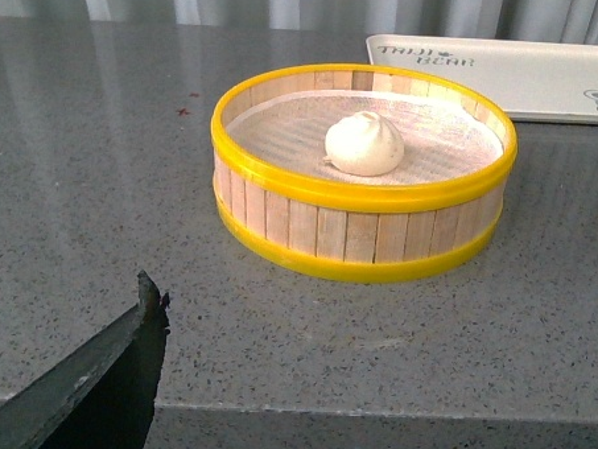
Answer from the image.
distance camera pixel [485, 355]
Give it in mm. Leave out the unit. 274
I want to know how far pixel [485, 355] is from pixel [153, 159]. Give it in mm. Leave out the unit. 308
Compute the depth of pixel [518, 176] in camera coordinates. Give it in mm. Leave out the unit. 439
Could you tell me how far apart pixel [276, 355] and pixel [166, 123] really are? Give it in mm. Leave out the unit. 307
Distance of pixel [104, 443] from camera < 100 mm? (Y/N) Y.
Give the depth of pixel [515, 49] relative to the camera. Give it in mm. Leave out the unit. 744
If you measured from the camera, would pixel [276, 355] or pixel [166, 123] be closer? pixel [276, 355]
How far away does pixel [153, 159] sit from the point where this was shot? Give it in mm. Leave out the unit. 450
